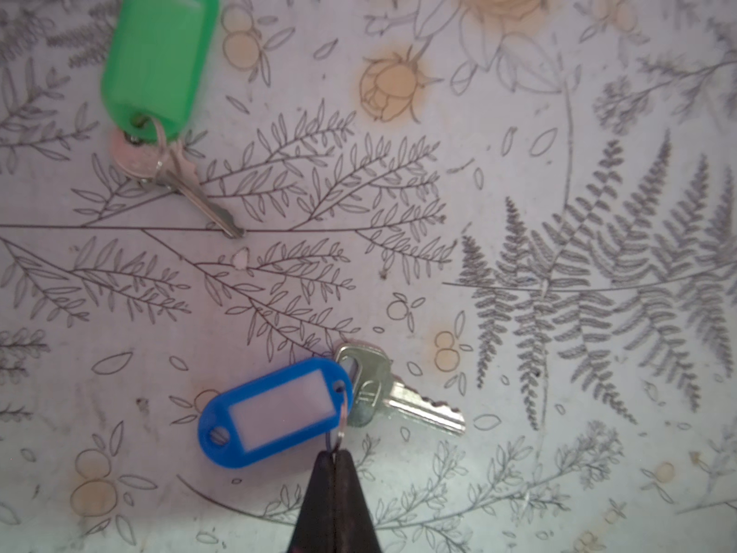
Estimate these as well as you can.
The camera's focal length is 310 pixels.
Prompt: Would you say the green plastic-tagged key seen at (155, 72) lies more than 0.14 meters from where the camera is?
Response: No.

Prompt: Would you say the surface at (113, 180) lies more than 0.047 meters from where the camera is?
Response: Yes.

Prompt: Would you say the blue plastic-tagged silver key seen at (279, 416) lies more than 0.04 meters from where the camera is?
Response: Yes.

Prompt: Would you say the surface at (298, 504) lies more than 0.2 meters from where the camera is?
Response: No.

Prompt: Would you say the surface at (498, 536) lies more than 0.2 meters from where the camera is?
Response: No.

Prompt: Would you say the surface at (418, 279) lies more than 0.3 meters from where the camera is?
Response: No.

